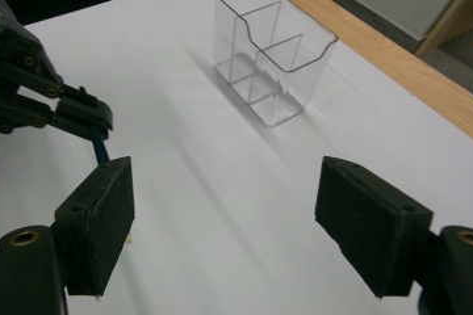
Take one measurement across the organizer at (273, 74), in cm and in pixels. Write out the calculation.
True size ~ 13.1 cm
Opposite edges: (215, 35), (316, 82)
Size in pixels = sqrt((316 - 215)**2 + (82 - 35)**2) = 111 px
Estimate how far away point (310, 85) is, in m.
0.30
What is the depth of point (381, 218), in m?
0.07
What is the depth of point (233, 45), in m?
0.32
